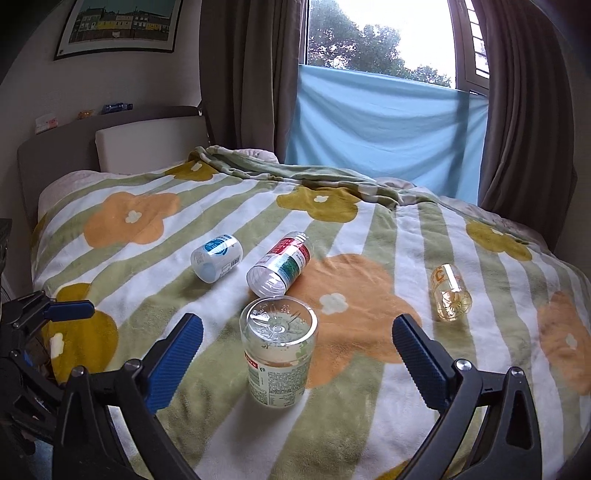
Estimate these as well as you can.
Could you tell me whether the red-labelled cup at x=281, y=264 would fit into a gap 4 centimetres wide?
no

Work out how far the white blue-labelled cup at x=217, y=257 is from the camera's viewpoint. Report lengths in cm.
I'd estimate 33.4 centimetres.

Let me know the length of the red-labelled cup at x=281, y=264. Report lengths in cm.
Looks like 11.8 centimetres.

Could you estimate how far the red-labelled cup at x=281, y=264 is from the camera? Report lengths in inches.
The camera is 12.5 inches from the red-labelled cup at x=281, y=264.

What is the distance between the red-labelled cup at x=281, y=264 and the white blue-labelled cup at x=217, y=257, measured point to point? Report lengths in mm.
It comes to 102 millimetres.

